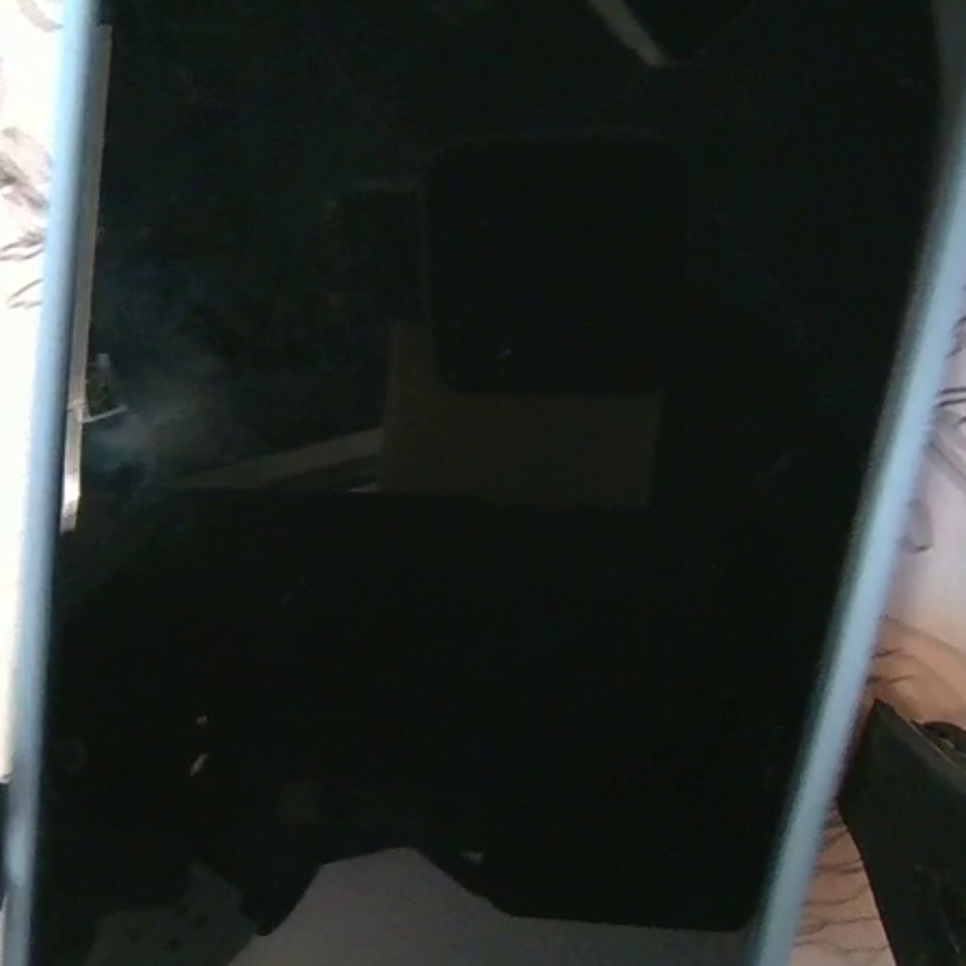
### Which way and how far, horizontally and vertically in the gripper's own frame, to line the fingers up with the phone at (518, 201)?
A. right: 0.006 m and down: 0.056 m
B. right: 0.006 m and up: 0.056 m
B

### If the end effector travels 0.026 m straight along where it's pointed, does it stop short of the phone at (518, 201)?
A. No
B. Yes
A

